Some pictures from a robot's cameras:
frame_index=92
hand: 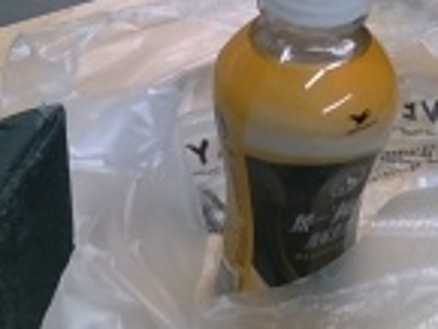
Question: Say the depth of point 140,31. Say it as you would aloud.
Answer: Thirty-one centimetres

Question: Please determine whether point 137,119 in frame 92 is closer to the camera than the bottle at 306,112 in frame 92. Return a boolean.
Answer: False

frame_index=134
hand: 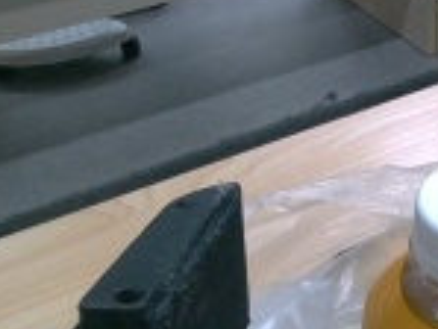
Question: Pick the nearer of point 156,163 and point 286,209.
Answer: Point 286,209

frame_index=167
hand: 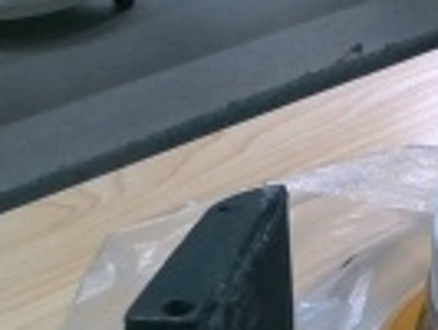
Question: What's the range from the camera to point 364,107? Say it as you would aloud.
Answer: Forty centimetres

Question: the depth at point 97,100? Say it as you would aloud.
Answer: One hundred sixty centimetres

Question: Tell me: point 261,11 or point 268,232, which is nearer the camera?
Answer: Point 268,232

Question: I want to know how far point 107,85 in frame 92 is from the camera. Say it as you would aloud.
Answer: Thirty centimetres

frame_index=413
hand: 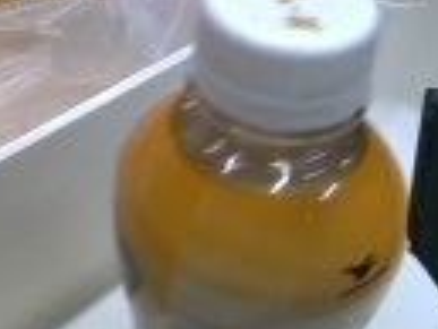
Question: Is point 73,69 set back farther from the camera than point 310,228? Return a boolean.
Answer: True

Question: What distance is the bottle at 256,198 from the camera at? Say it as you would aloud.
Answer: Thirteen centimetres

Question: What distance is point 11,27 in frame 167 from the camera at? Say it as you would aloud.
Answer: One hundred ninety-one centimetres

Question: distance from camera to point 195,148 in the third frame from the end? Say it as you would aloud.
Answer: One hundred fifty-four centimetres

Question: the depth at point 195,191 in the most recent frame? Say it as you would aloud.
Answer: Thirteen centimetres

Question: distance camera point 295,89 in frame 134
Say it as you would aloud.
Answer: One hundred sixty-seven centimetres

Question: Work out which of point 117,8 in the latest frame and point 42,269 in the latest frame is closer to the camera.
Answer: Point 42,269 in the latest frame

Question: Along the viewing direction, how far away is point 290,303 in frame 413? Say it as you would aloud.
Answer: Thirteen centimetres

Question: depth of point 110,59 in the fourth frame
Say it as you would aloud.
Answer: Twenty-four centimetres

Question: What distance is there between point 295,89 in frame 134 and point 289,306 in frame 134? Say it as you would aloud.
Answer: One hundred forty-four centimetres

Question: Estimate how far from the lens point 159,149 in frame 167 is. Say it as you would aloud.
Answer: One hundred forty-two centimetres

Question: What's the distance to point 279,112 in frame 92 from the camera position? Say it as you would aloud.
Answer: Nineteen centimetres

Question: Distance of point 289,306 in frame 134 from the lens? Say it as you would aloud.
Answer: Twenty-six centimetres

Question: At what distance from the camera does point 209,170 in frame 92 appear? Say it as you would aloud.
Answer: Thirty-two centimetres

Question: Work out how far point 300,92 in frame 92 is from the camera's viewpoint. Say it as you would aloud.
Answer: Nineteen centimetres

